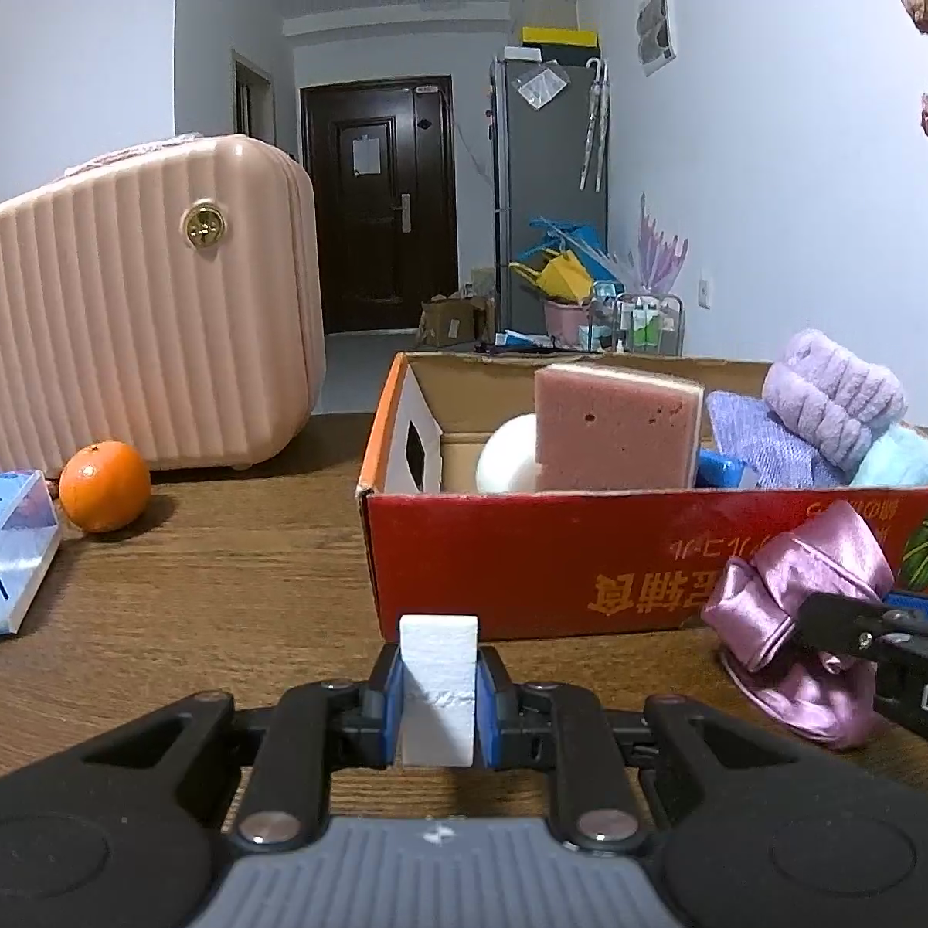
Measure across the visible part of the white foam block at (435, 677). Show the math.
Actual span ≈ 4.0 cm
Edge pixels: (431, 768), (438, 615)
Span in pixels = √((438 - 431)² + (768 - 615)²) = 153 px
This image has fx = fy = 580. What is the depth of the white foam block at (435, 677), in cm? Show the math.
Depth = focal length · actual span / span in pixels = 580 · 4.0 / 153 = 15.2 cm
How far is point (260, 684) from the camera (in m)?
0.22
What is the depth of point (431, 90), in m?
3.53
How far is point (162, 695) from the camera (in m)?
0.21
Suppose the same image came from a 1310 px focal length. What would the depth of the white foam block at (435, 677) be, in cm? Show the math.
Depth = focal length · actual span / span in pixels = 1310 · 4.0 / 153 = 34.2 cm
